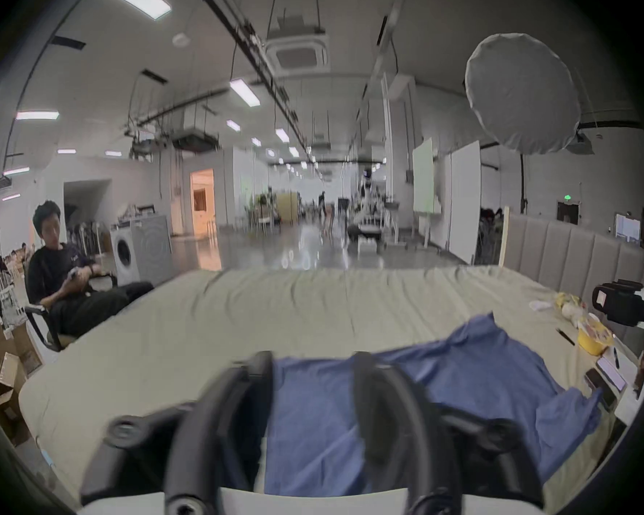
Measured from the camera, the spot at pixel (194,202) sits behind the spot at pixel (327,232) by 0.9 m.
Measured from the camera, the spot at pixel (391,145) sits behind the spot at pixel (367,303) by 4.6 m.
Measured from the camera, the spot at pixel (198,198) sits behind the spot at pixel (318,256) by 3.1 m.
